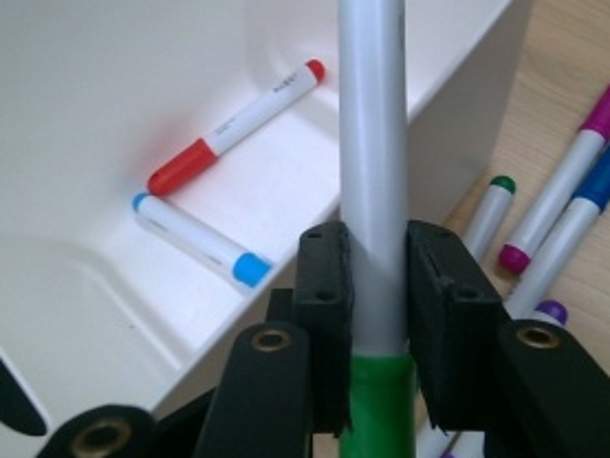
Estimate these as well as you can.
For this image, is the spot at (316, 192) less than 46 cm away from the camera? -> Yes
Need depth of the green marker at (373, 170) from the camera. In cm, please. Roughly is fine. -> 9 cm
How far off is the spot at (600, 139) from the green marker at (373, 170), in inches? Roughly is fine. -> 9 in
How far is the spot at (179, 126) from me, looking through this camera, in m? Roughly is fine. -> 0.30 m
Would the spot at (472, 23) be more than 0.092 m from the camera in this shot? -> Yes
